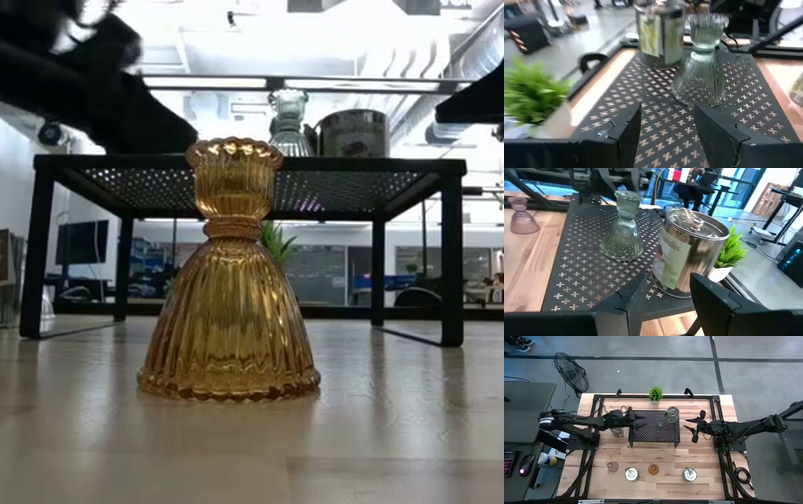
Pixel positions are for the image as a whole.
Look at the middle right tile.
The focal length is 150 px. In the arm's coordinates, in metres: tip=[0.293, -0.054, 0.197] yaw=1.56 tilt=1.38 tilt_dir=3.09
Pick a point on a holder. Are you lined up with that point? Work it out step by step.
Holder: at (622, 233)
Spot straight below the gripper: (653, 333)
Gap right in the picture ≈ -0.054 m
Gap up in the picture ≈ 0.118 m
Picture right, in the arm's axes = (cos(yaw), sin(yaw)) = (cos(1.56), sin(1.56)) = (0.011, 1.000)
Picture up, in the arm's axes = (-sin(yaw), cos(yaw)) = (-1.000, 0.011)
Move = gap right × picture right + gap up × picture up = -0.054 × (0.011, 1.000) + 0.118 × (-1.000, 0.011) = (-0.119, -0.053) m
Target = tip + move = (0.293, -0.054) + (-0.119, -0.053) = (0.174, -0.107) m
Distance to move = √((-0.119)² + (-0.053)²) = 0.130 m
Lined up (within 0.02 m)? 0.130 ≥ 0.02, so no
